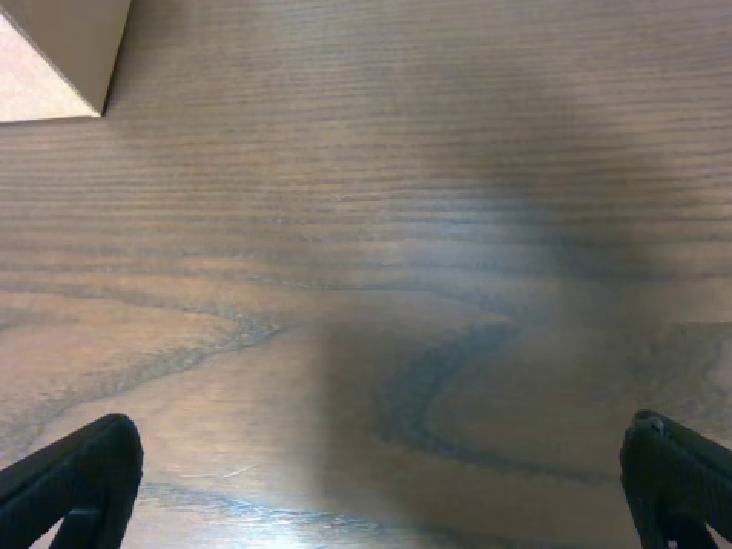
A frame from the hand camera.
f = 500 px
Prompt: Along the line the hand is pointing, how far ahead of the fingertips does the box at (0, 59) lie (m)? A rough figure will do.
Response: about 0.14 m

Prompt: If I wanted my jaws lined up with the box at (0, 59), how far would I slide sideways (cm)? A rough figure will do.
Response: left: 15 cm

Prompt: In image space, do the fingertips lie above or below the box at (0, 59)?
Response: below

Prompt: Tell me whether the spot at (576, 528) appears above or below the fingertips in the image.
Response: below

